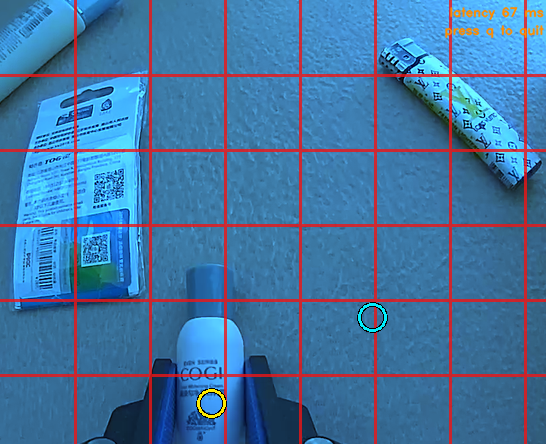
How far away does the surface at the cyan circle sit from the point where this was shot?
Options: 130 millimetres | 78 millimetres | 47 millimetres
130 millimetres
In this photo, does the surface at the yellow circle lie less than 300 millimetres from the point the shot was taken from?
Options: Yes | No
Yes
